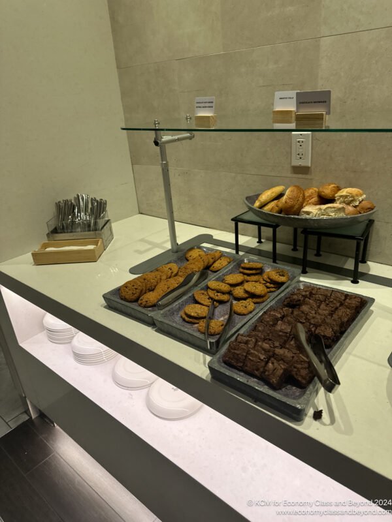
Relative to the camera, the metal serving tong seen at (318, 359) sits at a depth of 1.09 m.
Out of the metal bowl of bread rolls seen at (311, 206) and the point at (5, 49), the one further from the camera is the point at (5, 49).
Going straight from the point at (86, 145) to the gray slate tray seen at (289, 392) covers 1.36 m.
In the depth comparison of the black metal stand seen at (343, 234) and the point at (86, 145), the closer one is the black metal stand seen at (343, 234).
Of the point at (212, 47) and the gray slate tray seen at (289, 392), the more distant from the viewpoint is the point at (212, 47).
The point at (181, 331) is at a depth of 1.25 m.
